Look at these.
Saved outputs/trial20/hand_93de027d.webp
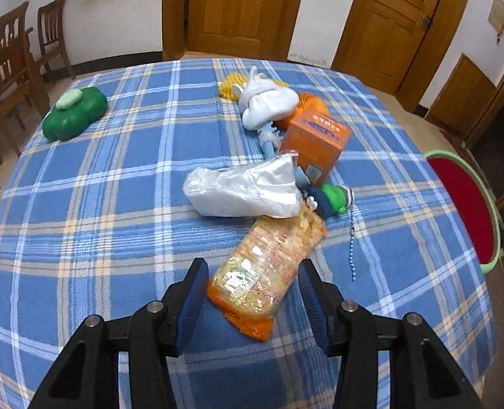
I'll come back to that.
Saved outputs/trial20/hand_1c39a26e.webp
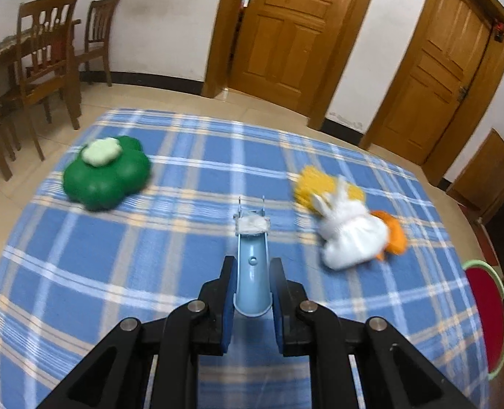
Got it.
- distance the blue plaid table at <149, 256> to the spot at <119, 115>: 24.3 centimetres
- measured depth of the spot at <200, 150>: 25.3 centimetres
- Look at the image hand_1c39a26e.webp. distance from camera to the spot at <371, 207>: 25.1 centimetres
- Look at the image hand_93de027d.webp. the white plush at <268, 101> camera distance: 19.6 centimetres
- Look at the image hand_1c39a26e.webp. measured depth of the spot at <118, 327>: 6.1 centimetres
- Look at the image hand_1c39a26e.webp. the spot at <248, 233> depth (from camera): 12.6 centimetres
